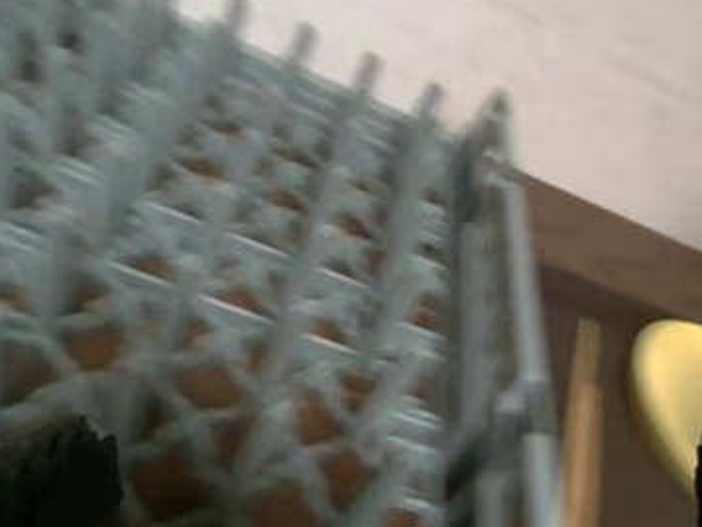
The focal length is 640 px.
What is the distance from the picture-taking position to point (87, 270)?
337 millimetres

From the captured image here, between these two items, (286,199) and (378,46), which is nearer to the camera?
(286,199)

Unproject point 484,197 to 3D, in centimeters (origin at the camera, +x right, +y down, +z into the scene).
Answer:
(9.2, -4.5, 43.2)

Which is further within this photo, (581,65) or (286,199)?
(581,65)

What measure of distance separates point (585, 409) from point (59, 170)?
36.3cm

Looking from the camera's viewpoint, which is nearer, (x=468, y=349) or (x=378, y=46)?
(x=468, y=349)

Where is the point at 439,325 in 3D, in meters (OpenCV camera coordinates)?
(0.056, 0.039, 0.405)

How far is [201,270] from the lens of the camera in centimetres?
36.5

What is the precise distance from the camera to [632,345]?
1.632 ft

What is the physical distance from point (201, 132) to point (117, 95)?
0.062 metres

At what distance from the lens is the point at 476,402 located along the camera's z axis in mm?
321

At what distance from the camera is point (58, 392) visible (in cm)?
28.3

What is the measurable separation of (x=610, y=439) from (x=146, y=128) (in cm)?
36.3

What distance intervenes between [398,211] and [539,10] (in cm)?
23.9

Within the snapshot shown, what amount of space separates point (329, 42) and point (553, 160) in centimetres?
24.9

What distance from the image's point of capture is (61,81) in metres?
0.422

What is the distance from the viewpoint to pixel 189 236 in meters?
0.381

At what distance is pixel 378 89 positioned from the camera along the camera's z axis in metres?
0.604

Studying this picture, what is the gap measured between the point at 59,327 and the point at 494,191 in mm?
269

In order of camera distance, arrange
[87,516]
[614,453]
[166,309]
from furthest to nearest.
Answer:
[614,453]
[166,309]
[87,516]

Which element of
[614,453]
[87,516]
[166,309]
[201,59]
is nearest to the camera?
[87,516]

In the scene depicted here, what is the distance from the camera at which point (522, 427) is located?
0.912ft

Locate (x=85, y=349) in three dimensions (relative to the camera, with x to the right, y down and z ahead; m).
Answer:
(-0.127, 0.041, 0.317)
